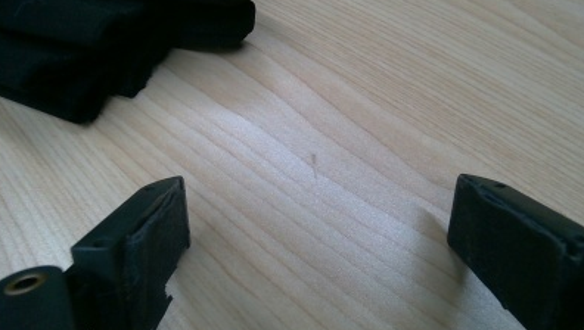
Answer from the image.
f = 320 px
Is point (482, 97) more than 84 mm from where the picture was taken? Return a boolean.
True

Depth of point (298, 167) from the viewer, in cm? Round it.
Approximately 11 cm.

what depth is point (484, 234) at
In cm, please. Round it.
Approximately 8 cm.

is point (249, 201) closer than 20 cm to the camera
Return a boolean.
True

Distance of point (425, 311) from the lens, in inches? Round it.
Approximately 4 in.

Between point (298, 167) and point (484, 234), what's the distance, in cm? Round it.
Approximately 6 cm.

